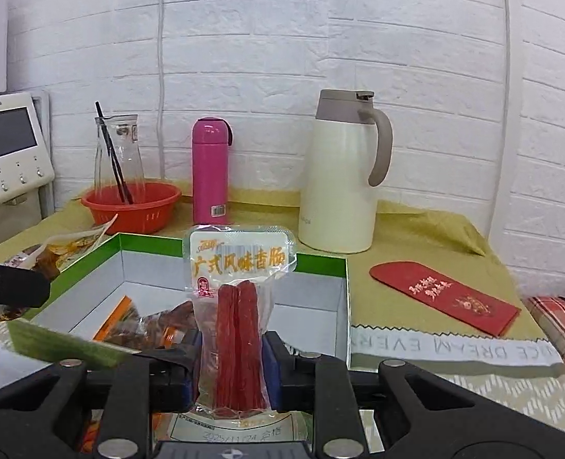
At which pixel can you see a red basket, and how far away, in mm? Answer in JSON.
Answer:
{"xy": [131, 211], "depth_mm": 592}

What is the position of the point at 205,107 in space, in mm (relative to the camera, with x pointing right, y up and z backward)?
(-144, 236, -703)

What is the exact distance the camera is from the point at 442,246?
67.4cm

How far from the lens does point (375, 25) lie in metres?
0.613

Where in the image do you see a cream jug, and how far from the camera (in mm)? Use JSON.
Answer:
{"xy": [340, 176], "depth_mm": 589}

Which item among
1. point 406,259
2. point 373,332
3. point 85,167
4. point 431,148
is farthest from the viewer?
point 85,167

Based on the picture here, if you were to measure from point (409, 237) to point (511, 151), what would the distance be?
271 mm

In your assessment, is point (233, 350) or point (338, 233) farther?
point (338, 233)

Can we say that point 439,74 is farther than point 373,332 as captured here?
Yes

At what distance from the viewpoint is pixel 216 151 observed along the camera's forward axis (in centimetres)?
64.3

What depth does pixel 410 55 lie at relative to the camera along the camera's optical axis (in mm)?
621

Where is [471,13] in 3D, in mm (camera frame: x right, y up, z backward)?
(366, 401, -573)

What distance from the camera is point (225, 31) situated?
651 mm

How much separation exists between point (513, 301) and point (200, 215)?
1.759ft

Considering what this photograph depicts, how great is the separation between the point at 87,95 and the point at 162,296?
1.778 ft

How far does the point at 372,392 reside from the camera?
84 millimetres

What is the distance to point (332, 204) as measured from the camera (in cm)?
60.5

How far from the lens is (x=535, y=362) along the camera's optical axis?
34.5cm

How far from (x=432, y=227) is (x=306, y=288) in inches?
14.27

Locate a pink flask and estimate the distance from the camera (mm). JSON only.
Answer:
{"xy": [211, 172], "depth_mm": 652}
